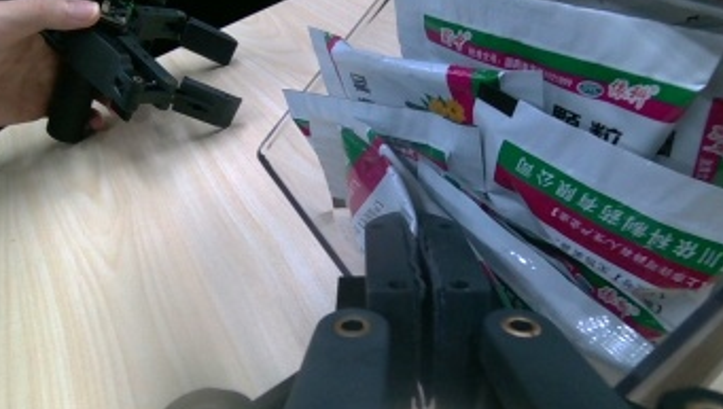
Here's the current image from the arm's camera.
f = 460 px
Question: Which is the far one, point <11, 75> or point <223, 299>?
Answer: point <11, 75>

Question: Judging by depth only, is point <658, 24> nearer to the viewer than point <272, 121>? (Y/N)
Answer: Y

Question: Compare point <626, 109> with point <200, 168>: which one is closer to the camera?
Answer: point <626, 109>

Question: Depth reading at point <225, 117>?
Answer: roughly 31.5 cm

